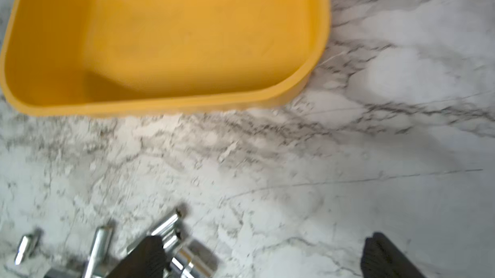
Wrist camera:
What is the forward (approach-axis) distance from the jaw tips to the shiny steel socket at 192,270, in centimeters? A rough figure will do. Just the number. 6
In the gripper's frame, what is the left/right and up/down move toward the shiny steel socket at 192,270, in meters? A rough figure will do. left 0.06, down 0.11
